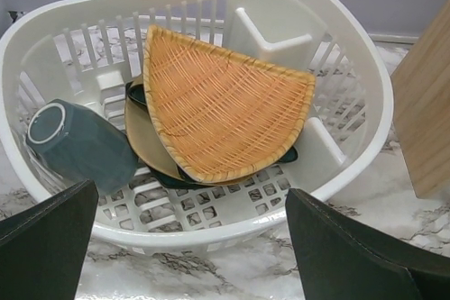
To be level with the white basket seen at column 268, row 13, the gripper must still advance 39 cm.
To be in line with the white basket, the fingertips should slide 10 cm right.
